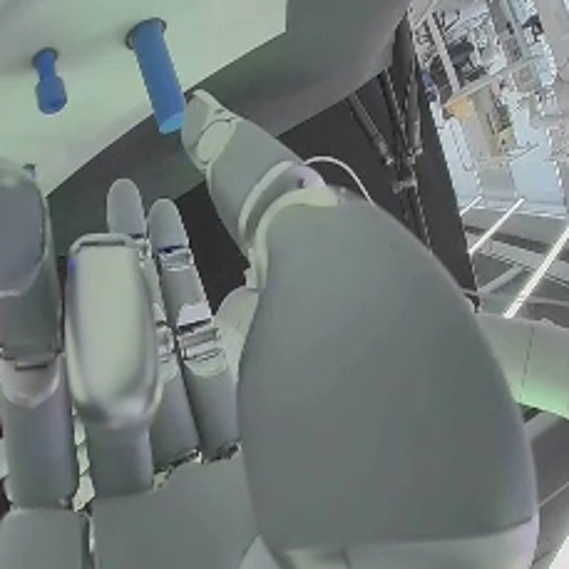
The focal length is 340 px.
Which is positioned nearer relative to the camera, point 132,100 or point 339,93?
point 132,100

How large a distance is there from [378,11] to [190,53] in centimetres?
21.1

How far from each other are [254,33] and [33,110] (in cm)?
15.0

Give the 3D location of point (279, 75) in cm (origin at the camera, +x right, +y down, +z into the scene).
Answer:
(-0.4, -17.2, 31.9)

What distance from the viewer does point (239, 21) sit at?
0.18 meters

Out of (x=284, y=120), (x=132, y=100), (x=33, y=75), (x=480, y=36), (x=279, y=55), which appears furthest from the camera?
(x=480, y=36)

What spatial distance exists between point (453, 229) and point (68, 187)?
4.640 feet

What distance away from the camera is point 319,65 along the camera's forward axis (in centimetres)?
35.8

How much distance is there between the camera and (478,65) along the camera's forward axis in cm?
276.8

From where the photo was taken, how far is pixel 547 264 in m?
3.06

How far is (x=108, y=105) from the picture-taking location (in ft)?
0.59

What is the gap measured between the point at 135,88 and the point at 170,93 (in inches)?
2.78

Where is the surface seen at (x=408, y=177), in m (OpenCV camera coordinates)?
(0.252, -0.170, 0.640)

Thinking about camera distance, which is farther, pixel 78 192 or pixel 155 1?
pixel 78 192

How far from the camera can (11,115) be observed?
0.408 feet

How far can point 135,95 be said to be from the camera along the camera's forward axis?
191 millimetres

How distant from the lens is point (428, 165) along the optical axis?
128.8 centimetres

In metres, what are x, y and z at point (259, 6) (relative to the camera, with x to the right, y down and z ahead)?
(-0.014, -0.137, 0.179)

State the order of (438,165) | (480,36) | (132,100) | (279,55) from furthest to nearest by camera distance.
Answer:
(480,36), (438,165), (279,55), (132,100)

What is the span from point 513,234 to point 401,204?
396.8 centimetres

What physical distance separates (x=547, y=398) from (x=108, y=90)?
20.16 inches

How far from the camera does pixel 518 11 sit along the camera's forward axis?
2350 millimetres

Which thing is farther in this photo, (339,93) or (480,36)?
(480,36)
